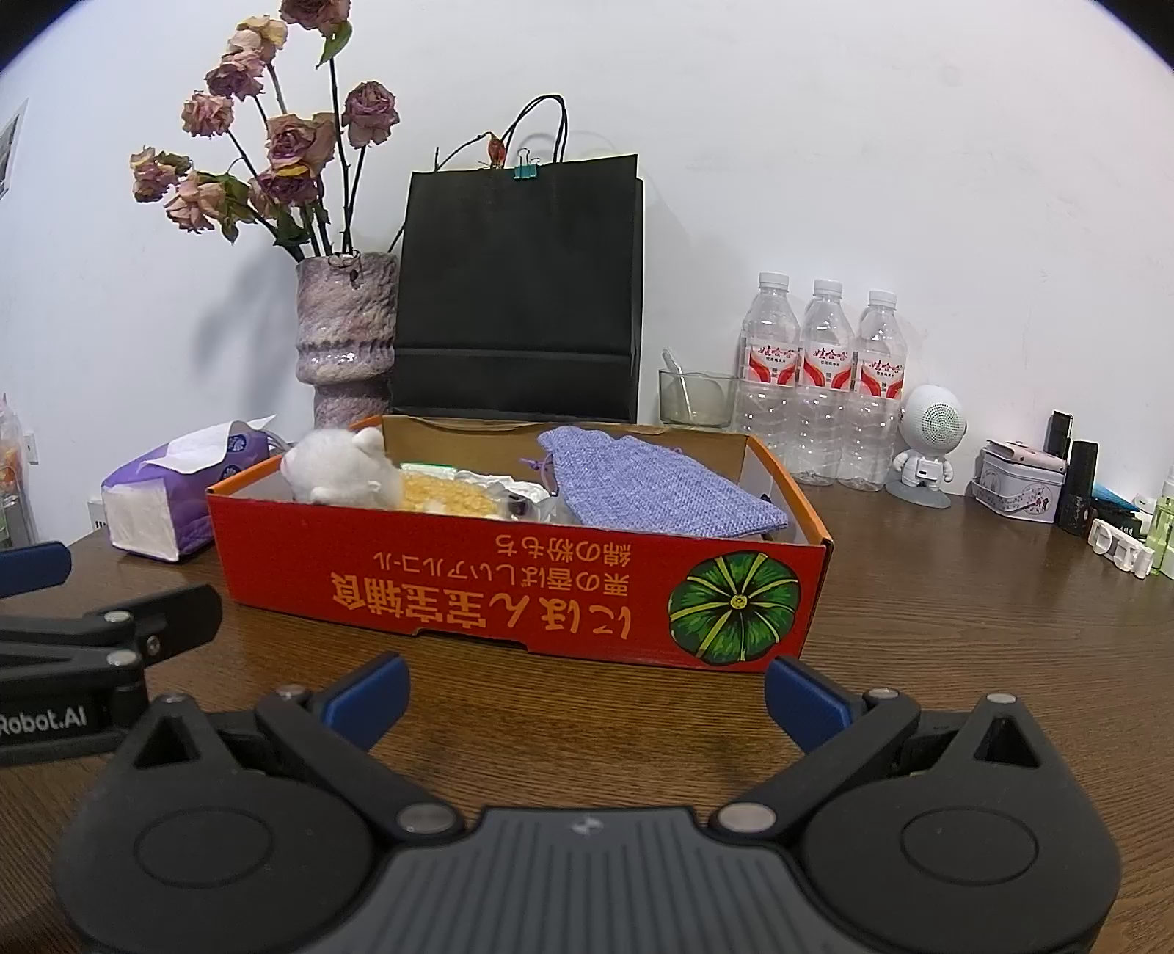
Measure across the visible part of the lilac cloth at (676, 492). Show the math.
Real span ≈ 13.1 cm
Edge pixels: (554, 472), (782, 510)
Span in pixels = √((782 − 554)² + (510 − 472)²) = 231 px
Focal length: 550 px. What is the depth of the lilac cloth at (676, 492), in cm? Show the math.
Depth = focal length × real span ÷ span in pixels = 550 × 13.1 ÷ 231 = 31.2 cm
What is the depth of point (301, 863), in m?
0.04
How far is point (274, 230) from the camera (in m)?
0.49
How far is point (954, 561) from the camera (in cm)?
38.9
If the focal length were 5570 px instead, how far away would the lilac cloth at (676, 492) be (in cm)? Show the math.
Depth = focal length × real span ÷ span in pixels = 5570 × 13.1 ÷ 231 = 315.9 cm
